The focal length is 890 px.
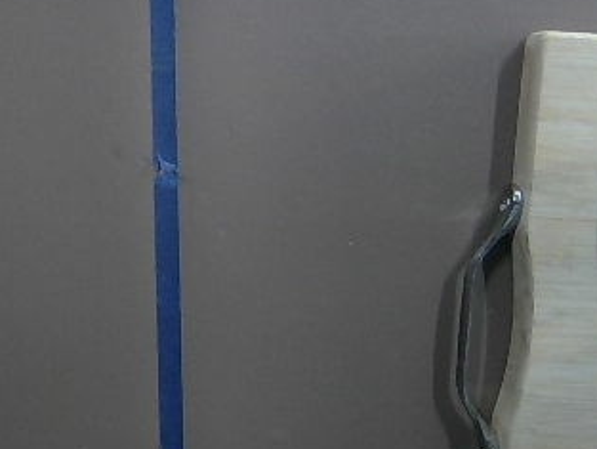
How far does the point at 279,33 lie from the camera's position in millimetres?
357

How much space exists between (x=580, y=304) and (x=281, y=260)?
12.1 cm

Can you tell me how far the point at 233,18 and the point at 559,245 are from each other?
15.9 centimetres

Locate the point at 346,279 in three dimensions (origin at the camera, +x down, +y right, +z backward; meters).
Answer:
(0.023, 0.019, -0.374)

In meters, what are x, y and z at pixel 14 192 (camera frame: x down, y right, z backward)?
(-0.013, -0.115, -0.349)

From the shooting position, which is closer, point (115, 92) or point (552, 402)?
point (115, 92)

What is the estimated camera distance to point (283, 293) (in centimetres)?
37.1

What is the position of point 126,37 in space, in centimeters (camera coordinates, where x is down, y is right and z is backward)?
(-7.5, -6.9, -34.8)

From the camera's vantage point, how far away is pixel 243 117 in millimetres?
359

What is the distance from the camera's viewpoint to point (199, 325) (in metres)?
0.368

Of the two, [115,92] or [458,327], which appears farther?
[458,327]

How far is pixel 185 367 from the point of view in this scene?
0.369 m

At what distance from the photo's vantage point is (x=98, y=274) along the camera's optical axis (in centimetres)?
35.9

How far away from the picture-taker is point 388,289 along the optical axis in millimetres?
377

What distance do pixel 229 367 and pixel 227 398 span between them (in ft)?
0.043

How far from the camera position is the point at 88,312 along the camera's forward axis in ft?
1.181

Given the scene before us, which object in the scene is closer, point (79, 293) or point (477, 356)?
point (79, 293)

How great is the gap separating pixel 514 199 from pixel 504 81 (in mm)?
49

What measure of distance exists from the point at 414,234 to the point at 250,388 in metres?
0.094

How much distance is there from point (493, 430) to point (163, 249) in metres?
0.156

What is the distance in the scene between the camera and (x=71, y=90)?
34.8 centimetres
